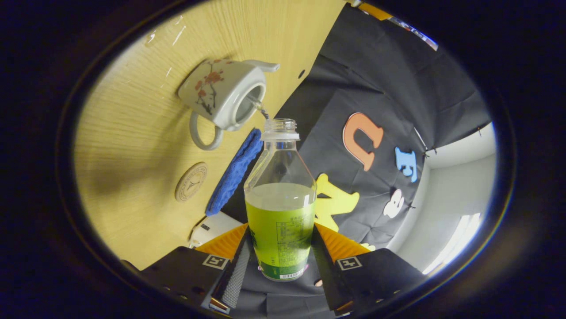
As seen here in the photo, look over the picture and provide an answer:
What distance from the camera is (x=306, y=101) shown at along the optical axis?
686 millimetres

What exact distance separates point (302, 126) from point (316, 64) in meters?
0.545

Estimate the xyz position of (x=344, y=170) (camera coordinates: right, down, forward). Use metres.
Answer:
(0.326, 0.045, 0.722)

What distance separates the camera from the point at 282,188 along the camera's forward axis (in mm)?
99

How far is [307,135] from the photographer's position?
683 millimetres

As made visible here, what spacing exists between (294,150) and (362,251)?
0.353 feet

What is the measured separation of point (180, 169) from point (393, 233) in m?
1.479

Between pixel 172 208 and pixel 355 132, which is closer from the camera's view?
pixel 172 208

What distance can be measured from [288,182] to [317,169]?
0.609 metres

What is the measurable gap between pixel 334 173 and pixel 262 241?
2.195 feet

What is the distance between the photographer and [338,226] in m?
0.706

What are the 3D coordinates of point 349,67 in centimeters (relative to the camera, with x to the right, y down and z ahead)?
(45.7, -75.8, 69.0)

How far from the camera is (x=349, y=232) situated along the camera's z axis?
0.722m

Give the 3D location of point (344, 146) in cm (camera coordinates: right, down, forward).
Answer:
(32.5, -10.0, 72.4)

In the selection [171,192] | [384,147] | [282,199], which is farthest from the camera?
[384,147]

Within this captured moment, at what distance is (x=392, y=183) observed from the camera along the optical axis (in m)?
0.800

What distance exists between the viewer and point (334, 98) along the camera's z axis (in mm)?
716

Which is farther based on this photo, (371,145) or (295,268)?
(371,145)

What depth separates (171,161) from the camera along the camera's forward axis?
17.4 centimetres

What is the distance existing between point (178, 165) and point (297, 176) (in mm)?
220

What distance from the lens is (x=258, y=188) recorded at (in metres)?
0.104

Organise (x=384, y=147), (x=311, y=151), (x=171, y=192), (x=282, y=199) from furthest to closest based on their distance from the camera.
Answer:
(x=384, y=147), (x=311, y=151), (x=171, y=192), (x=282, y=199)

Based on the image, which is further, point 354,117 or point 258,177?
point 354,117
